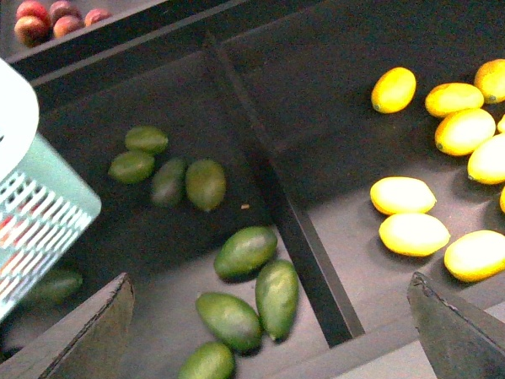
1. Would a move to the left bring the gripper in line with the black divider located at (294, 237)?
no
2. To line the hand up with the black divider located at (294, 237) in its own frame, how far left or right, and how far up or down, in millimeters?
76 right and 212 down
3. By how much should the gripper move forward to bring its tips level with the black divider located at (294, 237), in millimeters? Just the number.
322
